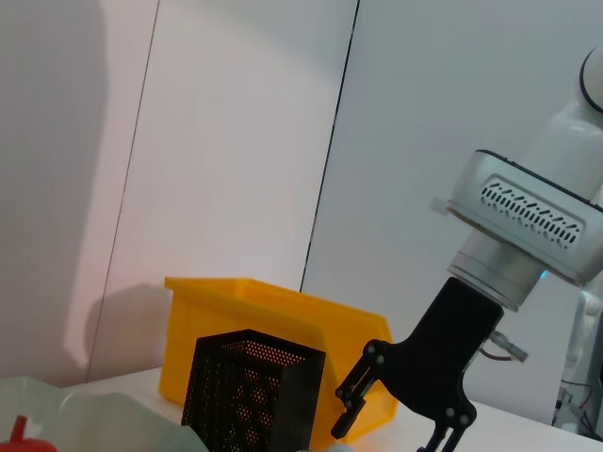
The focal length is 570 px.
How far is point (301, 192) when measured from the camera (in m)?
0.90

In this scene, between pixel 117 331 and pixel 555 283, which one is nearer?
pixel 117 331

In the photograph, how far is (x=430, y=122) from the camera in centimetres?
88.0

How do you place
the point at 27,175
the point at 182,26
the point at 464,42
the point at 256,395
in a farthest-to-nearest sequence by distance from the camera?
the point at 464,42
the point at 182,26
the point at 27,175
the point at 256,395

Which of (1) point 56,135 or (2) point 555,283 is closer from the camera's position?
(1) point 56,135

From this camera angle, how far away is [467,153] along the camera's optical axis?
853 millimetres

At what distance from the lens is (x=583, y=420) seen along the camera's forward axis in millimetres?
2297

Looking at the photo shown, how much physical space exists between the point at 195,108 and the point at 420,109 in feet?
1.25

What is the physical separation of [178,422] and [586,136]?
41.0cm

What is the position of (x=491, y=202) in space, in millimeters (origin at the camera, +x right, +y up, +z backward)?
(129, 17, -380)

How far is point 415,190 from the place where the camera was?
0.88 meters

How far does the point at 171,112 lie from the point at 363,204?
0.39m

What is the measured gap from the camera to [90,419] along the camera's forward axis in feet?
1.33

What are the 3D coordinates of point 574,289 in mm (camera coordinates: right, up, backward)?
(376, -82, -782)

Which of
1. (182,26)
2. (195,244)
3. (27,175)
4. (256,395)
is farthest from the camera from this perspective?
(195,244)

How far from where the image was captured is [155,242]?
2.148ft

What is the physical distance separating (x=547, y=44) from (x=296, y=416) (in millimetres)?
667

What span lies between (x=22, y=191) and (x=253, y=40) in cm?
36.0

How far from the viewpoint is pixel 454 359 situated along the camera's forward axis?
38.8 centimetres

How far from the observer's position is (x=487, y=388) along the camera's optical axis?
0.82 m

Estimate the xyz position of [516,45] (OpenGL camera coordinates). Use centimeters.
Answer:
(31.8, 26.3, -83.2)

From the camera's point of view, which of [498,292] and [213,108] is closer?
[498,292]

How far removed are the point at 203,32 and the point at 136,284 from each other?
0.967 feet
